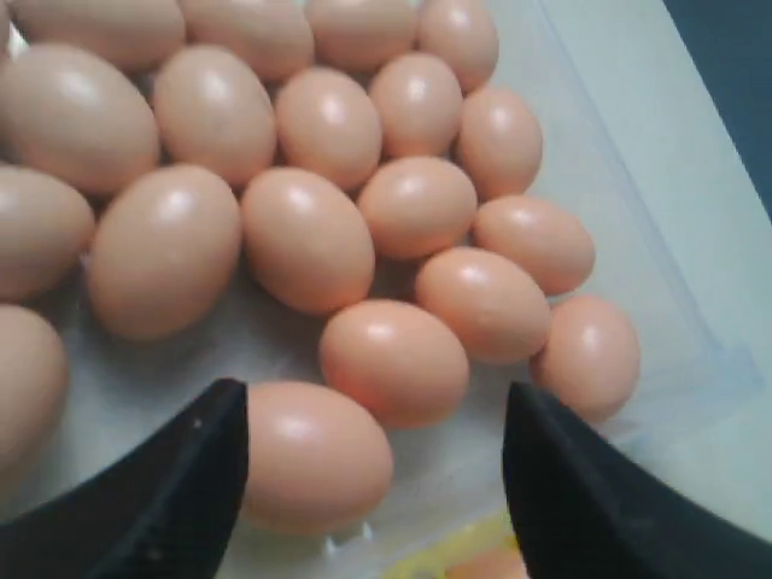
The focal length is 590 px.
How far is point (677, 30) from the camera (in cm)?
49.1
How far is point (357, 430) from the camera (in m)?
0.18
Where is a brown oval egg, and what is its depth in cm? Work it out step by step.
Pixel: (416, 204)
Endpoints: (400, 159), (438, 250)
Span in the image = √((438 − 400)² + (250 − 159)²) = 99 px
Actual span ≈ 4.1 cm
Distance = focal length × actual span ÷ span in the image = 590 × 4.1 ÷ 99 = 24.4 cm
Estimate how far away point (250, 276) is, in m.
0.23
